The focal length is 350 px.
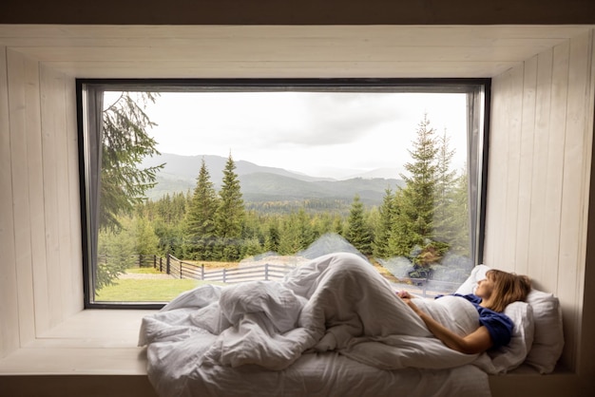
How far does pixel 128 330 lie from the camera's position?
210 centimetres

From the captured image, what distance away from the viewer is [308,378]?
1472mm

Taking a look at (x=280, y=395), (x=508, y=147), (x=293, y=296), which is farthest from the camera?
(x=508, y=147)

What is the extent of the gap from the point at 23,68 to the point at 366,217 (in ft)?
7.13

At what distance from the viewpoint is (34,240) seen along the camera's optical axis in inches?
76.6

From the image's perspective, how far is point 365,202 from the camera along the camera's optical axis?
2441 millimetres

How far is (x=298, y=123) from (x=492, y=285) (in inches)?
59.6

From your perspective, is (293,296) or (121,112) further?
(121,112)

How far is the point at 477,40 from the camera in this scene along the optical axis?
1.67m

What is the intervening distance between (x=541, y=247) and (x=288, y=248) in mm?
1460

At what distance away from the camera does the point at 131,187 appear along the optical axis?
2.42 meters

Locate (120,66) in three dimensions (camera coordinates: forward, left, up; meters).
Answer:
(2.07, 1.04, 0.78)

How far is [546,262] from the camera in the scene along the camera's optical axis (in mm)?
1759

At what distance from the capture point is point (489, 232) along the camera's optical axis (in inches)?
91.1

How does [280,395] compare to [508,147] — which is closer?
[280,395]

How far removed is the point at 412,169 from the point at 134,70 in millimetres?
1888

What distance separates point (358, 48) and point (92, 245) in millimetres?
2131

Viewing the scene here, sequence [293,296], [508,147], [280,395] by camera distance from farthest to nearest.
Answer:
[508,147] > [293,296] > [280,395]

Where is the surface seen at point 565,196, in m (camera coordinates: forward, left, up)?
(1.64, -1.24, 0.01)

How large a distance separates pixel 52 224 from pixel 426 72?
2443 millimetres

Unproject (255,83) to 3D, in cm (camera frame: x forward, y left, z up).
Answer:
(235, 28, 77)

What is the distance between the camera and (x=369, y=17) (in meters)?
1.49

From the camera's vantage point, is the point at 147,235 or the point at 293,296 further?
the point at 147,235
